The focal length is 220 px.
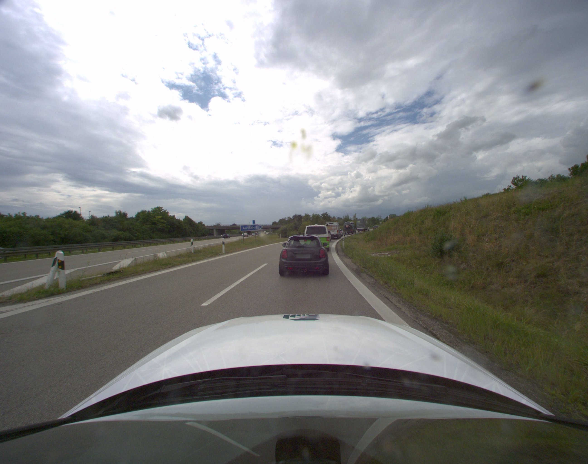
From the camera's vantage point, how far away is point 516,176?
51.9 metres

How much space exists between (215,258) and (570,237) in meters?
14.0

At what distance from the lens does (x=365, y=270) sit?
8.66 metres

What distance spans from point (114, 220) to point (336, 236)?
5890cm

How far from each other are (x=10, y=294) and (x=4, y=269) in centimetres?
935

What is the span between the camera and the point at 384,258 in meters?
11.4

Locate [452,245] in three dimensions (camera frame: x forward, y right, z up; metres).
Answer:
(9.72, 6.80, -0.66)

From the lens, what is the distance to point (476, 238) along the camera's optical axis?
934cm

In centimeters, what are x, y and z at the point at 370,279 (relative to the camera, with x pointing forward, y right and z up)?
(714, 236, -157)

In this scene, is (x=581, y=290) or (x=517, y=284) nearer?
(x=581, y=290)

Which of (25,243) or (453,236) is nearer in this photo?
(453,236)

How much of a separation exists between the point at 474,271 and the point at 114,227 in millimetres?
72802

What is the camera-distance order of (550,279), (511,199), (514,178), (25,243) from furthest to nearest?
1. (514,178)
2. (25,243)
3. (511,199)
4. (550,279)

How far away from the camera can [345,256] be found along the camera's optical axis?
13736 millimetres

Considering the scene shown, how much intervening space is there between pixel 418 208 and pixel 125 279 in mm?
19807

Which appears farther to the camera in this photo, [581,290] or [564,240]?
[564,240]

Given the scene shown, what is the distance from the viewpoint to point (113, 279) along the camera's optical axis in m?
7.23

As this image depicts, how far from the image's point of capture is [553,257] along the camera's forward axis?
5953mm

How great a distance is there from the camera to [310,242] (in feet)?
24.4

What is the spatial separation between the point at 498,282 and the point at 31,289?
12.9 meters

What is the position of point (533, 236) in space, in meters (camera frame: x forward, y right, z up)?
(7.23, 7.74, -0.19)

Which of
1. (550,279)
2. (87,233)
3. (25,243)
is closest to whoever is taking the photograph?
(550,279)

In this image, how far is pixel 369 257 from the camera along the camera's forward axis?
11217 mm
